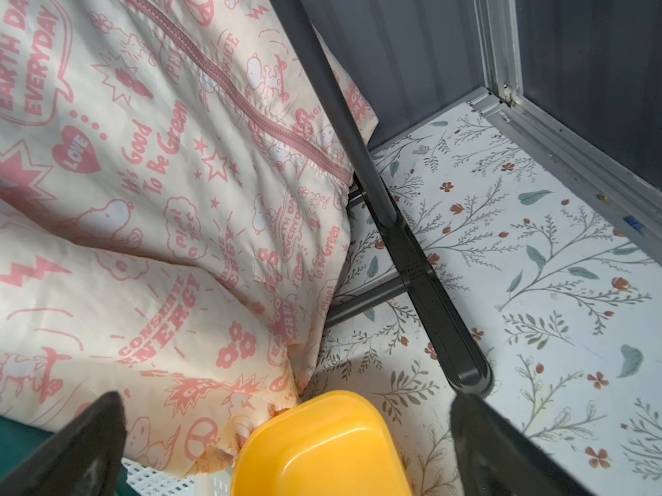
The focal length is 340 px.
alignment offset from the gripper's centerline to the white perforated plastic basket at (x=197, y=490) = left 85 millimeters and down 238 millimeters
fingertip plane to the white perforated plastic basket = 100 millimeters
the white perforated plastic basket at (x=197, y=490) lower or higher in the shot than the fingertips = lower
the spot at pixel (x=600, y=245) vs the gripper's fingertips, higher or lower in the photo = higher
